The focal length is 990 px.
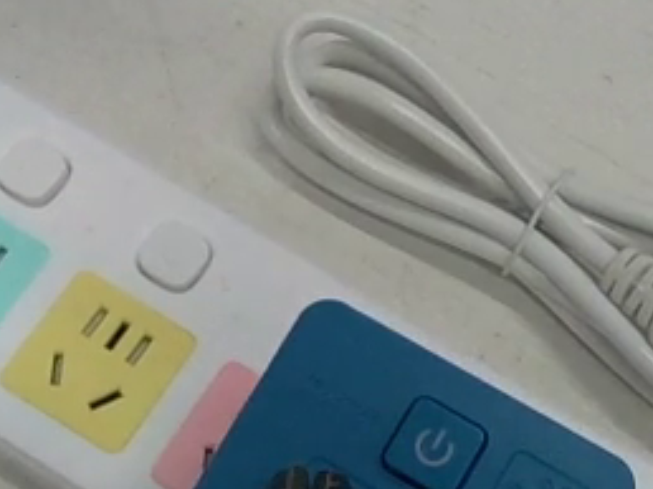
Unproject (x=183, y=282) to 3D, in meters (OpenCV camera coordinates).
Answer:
(-0.034, 0.009, 0.239)

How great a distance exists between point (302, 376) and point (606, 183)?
165 mm

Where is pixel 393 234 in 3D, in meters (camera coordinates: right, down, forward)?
(0.019, -0.002, 0.281)

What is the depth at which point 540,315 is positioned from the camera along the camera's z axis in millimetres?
271

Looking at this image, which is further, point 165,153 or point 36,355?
point 165,153

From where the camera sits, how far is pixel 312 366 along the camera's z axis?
6.03 inches

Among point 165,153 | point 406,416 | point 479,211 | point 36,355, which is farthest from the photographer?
point 165,153

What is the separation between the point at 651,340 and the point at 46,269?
146 millimetres

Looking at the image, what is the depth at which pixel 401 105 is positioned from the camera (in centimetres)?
26.2

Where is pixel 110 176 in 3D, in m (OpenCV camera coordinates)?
(-0.054, -0.016, 0.253)

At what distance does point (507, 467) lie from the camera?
143 millimetres

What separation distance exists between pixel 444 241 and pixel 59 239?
0.322 feet

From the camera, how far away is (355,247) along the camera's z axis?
278 millimetres

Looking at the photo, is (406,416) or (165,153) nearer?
(406,416)

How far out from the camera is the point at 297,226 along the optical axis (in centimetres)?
28.0

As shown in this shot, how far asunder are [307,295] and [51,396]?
0.064 metres

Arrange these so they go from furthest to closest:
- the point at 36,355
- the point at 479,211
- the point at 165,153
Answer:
the point at 165,153, the point at 479,211, the point at 36,355

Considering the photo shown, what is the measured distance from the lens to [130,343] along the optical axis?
0.232 metres

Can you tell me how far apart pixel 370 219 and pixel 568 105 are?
0.071m

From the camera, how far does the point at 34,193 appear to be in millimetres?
248

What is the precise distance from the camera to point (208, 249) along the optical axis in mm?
243

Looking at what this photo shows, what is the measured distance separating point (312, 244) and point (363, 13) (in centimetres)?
7.9
